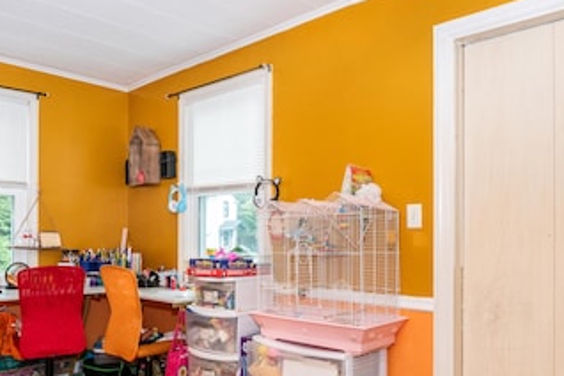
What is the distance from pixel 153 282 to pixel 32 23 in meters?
2.11

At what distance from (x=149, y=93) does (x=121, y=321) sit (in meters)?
2.23

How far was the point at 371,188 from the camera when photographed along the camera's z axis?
286 cm

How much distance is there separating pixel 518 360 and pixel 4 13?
3.49 meters

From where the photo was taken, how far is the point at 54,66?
4.12m

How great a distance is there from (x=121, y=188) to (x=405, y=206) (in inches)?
109

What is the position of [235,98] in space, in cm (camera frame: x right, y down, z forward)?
(-38, -66, 392)

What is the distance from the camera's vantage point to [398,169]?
295 cm

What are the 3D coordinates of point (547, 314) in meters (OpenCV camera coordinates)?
(1.18, 0.59, 2.55)

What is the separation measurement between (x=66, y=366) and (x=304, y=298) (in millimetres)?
2163

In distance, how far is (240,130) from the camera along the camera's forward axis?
12.6ft

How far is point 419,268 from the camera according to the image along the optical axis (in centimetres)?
283

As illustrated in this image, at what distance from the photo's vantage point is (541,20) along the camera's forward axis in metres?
2.68

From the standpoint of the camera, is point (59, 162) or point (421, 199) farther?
point (59, 162)

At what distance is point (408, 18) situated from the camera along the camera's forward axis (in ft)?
9.88

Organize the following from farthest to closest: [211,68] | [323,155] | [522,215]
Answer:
1. [211,68]
2. [323,155]
3. [522,215]

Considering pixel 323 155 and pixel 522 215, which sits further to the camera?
pixel 323 155

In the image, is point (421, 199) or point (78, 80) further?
point (78, 80)

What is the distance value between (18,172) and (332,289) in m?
2.65

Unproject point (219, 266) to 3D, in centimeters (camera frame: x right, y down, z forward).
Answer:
(-39, 49, 310)

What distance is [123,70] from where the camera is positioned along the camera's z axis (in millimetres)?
4307

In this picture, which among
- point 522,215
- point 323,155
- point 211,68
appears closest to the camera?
point 522,215

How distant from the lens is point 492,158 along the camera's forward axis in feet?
9.04
